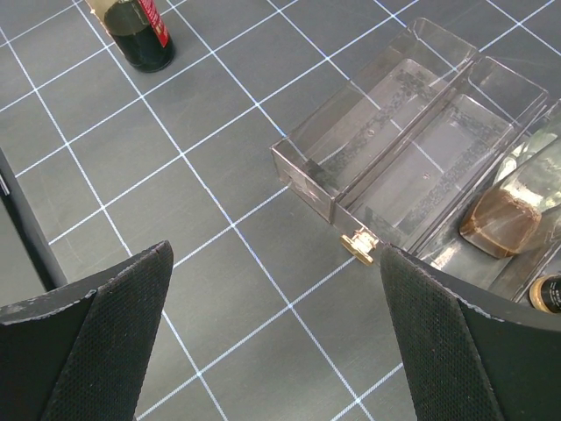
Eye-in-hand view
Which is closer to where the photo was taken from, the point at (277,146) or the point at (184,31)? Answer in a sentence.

Of the point at (277,146) and the point at (184,31), the one in front from the camera's view is the point at (277,146).

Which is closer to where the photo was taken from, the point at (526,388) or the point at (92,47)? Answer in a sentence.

Of the point at (526,388) and the point at (92,47), the one in front from the camera's view is the point at (526,388).

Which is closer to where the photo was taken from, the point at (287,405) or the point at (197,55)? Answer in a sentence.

Of the point at (287,405) and the point at (197,55), the one in front from the camera's view is the point at (287,405).

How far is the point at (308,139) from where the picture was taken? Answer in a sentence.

The depth of the point at (308,139) is 395 mm.

